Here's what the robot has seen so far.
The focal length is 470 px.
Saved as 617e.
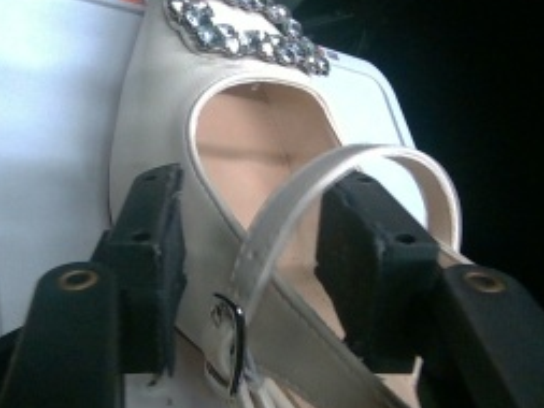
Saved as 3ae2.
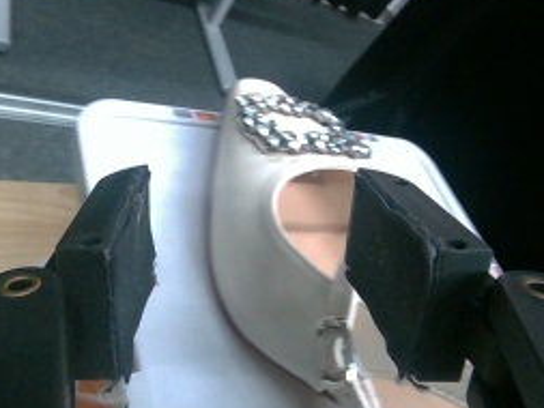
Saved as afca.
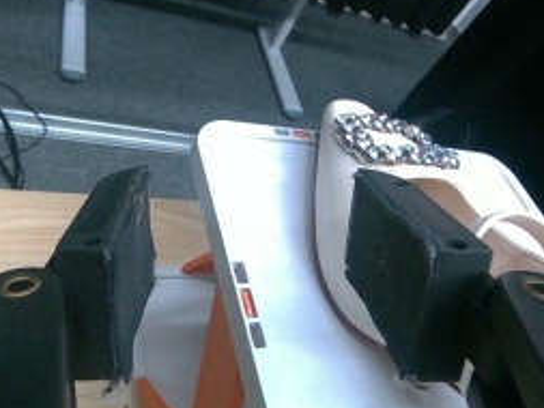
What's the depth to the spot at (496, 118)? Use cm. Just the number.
145.6
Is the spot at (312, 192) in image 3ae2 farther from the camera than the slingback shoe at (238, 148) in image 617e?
Yes.
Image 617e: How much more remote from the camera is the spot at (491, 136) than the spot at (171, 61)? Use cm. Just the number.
109.2
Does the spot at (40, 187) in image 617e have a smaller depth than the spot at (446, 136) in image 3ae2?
Yes.
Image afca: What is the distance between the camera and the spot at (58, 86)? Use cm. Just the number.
127.1
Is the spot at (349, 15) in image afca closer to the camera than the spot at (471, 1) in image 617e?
No.
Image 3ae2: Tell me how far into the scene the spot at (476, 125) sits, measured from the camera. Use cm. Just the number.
135.4
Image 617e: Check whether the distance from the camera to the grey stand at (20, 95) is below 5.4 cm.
No.
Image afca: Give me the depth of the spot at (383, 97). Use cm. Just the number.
207.9
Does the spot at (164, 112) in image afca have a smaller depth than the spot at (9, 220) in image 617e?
No.
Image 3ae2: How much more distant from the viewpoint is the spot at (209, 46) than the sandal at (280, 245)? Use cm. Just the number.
155.1
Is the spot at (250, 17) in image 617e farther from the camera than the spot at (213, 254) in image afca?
No.
